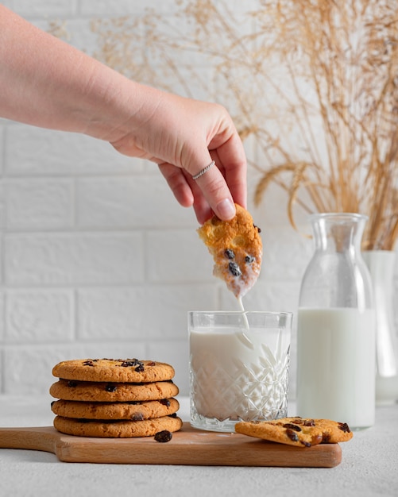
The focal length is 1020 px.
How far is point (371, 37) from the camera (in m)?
1.082
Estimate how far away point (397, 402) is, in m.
1.086
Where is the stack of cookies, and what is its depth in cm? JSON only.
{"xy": [115, 398], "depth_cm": 75.8}
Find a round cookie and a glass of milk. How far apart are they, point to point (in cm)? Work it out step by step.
Round cookie: at (116, 427), depth ~ 75.9 cm
Glass of milk: at (237, 367), depth ~ 80.6 cm
Difference in the image plane ~ 10.1 cm
Depth difference = 80.6 - 75.9 = 4.7 cm
Straight-line distance = sqrt(difference in the image plane**2 + depth difference**2) = sqrt(10.1**2 + 4.7**2) = 11.1 cm
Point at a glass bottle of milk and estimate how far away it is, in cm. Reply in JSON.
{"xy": [337, 325], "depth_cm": 89.8}
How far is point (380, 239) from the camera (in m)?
1.081
